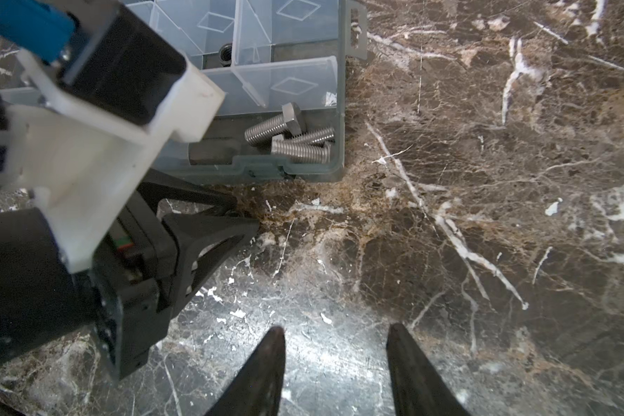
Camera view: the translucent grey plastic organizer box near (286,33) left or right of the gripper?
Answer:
left
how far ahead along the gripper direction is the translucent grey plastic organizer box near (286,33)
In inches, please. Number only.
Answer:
7.6
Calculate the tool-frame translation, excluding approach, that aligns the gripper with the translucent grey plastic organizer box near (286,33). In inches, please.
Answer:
1.7 left, then 4.6 up
